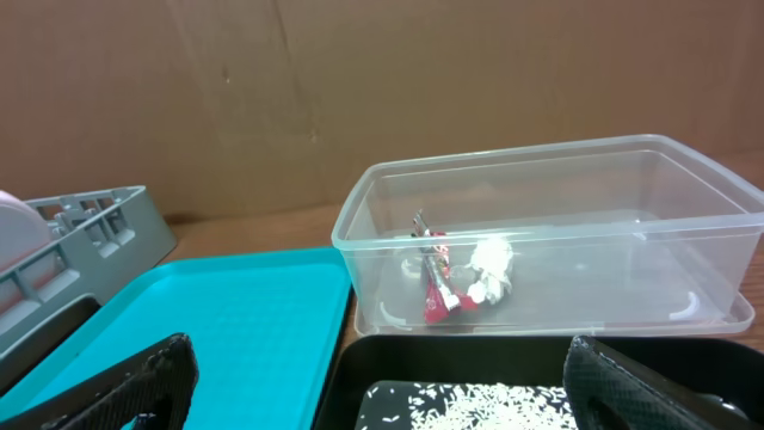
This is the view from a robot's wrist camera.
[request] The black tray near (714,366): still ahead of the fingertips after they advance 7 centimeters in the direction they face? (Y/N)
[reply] Y
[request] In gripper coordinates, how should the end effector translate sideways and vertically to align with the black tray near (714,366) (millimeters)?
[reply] right: 216 and down: 121
